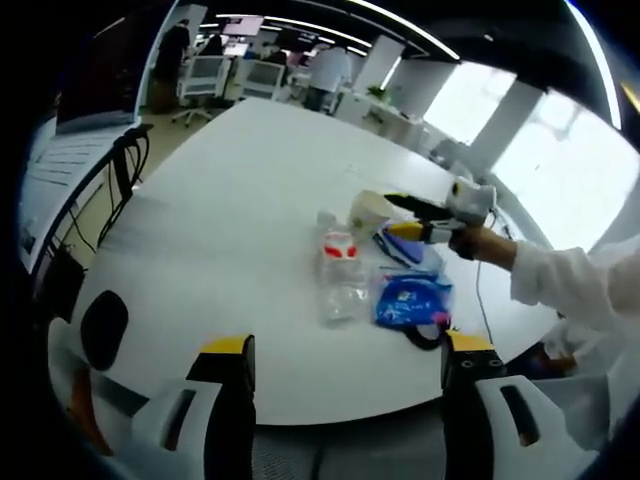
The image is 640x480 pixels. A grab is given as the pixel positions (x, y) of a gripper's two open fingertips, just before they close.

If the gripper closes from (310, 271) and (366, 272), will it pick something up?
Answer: Yes

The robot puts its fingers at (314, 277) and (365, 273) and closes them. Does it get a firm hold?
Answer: Yes

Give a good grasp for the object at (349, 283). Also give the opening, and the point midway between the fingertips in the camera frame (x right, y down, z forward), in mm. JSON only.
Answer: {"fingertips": [[312, 257], [367, 283]], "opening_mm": 88, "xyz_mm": [-1, 33, 301]}

